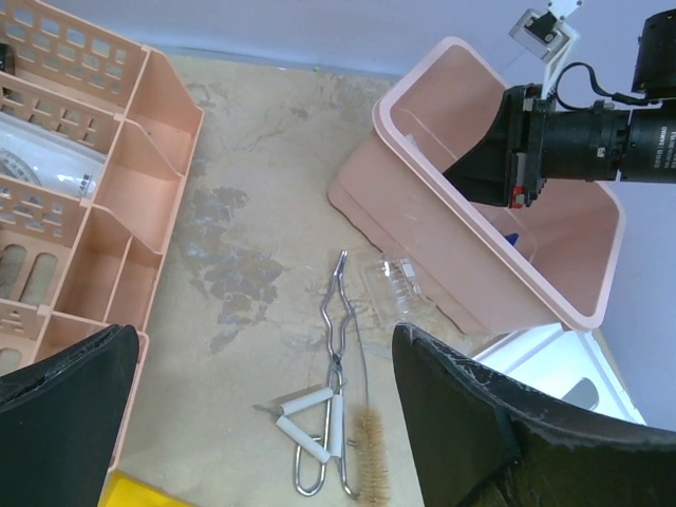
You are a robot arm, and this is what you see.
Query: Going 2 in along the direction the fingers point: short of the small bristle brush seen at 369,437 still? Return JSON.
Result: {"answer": true}
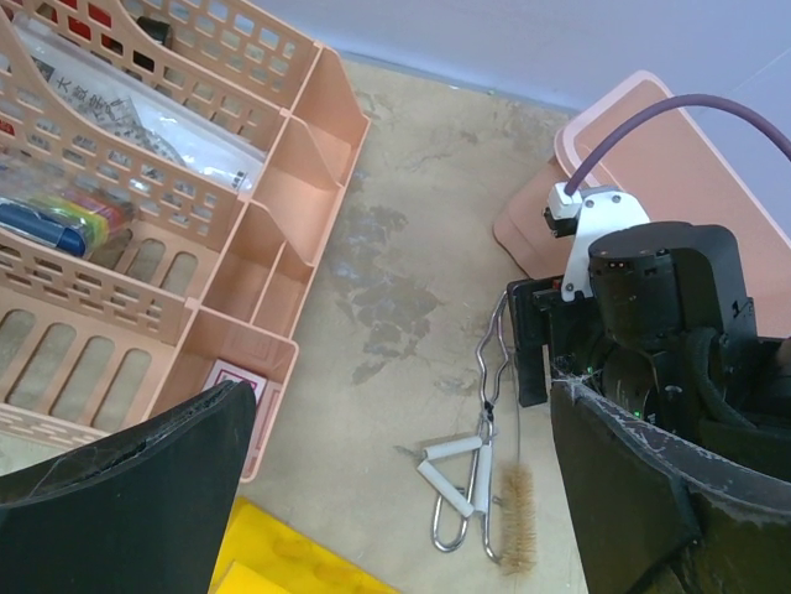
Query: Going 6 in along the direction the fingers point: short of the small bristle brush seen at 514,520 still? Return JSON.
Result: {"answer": false}
